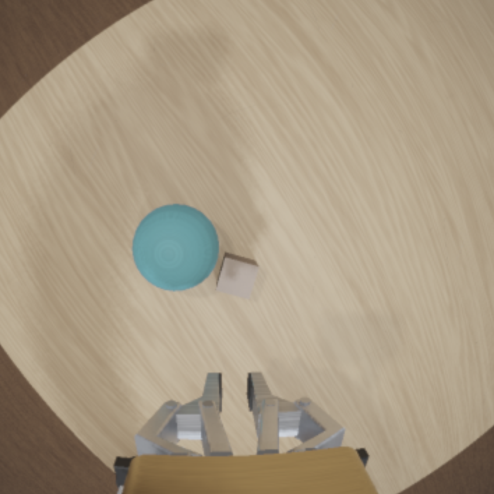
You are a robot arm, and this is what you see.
200mm forward along the gripper axis — would that still leave it short of the ball?

No.

How much do the fingers need to go left or right to get in line with the ball in mm? Reply in plain English.

That's 36mm to the left.

To point the jaws dead-on at pixel (x=317, y=66), how much should they move horizontally and vertically in the tool frame in mm? Reply in plain English.

About 83mm to the right and 221mm up.

On which side, left or right, of the fingers is pixel (x=207, y=342)? Reply in plain English.

Looks like left.

